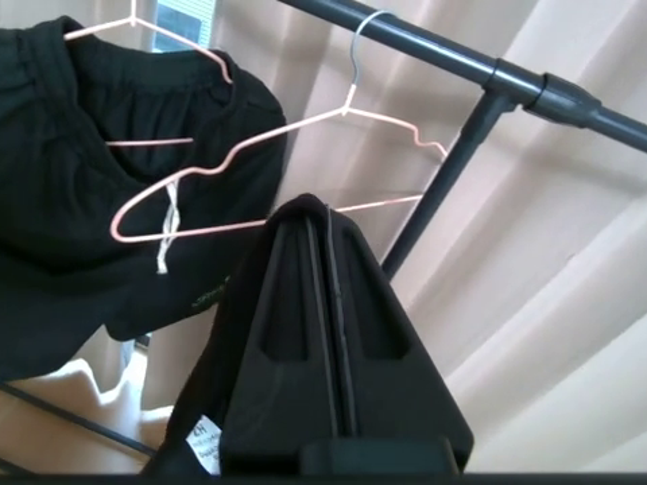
[INFO] point 193,99 depth from viewpoint: 51.6 cm
[INFO] point 105,159 distance to camera: 44.4 cm
[INFO] estimated depth of point 481,337: 77.3 cm
